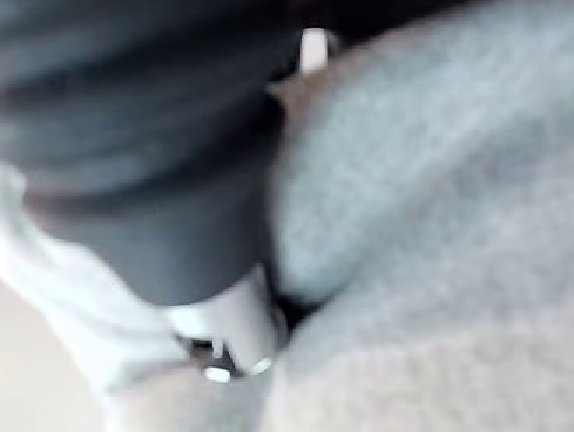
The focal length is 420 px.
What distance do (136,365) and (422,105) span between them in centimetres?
8.4

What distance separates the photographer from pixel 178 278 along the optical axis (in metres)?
0.07

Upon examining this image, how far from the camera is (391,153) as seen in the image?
7.3cm

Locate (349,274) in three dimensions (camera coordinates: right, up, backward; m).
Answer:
(0.011, -0.011, -0.075)

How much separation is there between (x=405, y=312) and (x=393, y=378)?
0.034 ft

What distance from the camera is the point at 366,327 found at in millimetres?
69

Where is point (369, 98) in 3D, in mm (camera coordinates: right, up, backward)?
(15, 22, -82)

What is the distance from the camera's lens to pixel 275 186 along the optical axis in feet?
0.25

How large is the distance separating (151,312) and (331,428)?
1.75 inches

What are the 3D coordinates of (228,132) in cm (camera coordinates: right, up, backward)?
(-1.0, 1.4, -7.4)

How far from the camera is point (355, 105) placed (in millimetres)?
81

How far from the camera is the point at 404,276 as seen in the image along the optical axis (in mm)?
69

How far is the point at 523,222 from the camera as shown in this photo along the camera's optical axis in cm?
6.2

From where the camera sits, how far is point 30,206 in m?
0.07

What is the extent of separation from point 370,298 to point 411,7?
0.05 meters

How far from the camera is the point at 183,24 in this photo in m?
0.06

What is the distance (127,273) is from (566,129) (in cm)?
7.5

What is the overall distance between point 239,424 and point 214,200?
0.04 meters
